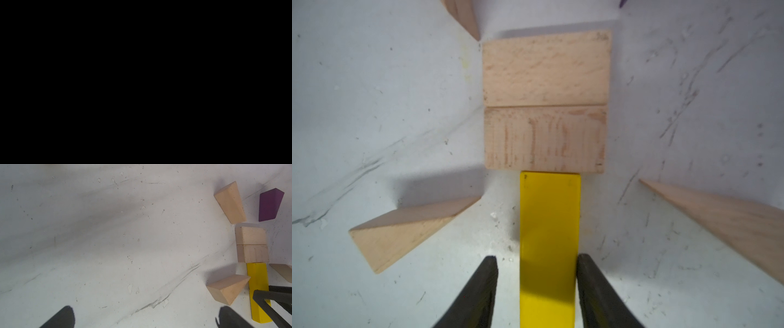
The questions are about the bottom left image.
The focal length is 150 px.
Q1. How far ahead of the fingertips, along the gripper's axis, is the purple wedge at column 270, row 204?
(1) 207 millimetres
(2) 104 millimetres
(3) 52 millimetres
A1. 1

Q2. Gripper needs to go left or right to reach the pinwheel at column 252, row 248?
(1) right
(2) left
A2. 1

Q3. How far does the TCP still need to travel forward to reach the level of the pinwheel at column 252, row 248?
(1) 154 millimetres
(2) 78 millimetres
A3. 1

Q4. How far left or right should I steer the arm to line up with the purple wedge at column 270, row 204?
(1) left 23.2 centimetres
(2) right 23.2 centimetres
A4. 2

